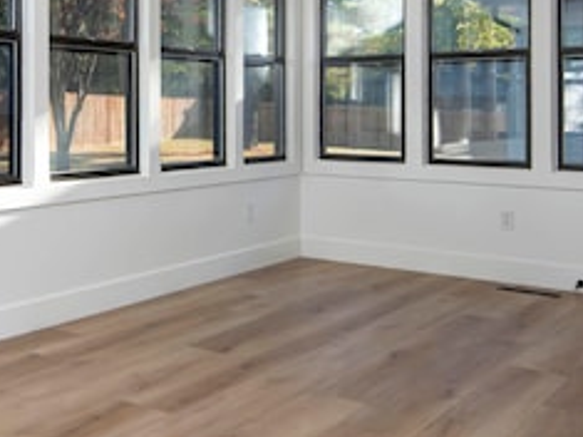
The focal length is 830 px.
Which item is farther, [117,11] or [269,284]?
[269,284]

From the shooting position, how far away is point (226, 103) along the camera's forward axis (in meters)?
5.75

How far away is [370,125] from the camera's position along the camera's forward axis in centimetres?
639

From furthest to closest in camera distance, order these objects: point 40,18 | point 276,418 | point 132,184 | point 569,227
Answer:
point 569,227
point 132,184
point 40,18
point 276,418

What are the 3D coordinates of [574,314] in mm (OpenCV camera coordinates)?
(1567, 510, 5175)

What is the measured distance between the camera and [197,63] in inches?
218

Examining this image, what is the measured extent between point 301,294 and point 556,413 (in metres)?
2.08

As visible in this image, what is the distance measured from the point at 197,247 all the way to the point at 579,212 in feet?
8.03

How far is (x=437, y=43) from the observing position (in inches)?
238

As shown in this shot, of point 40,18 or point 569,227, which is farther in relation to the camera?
point 569,227

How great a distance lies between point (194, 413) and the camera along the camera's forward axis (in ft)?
10.9

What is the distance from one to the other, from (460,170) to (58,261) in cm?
294

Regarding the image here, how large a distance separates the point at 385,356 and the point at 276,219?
234 centimetres

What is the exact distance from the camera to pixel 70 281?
4.52 m

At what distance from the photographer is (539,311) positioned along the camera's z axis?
17.0 ft

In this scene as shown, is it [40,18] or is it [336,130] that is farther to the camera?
[336,130]

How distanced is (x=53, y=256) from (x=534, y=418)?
94.7 inches

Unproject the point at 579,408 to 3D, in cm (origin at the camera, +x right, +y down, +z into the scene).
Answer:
(110, 72, 363)

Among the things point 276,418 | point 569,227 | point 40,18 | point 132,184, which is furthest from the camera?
point 569,227

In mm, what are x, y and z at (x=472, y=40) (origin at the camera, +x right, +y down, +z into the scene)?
(1234, -1247, 5941)

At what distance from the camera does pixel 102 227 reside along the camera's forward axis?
472 centimetres

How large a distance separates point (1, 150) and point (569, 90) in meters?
3.68

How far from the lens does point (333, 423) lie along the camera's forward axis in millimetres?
3313
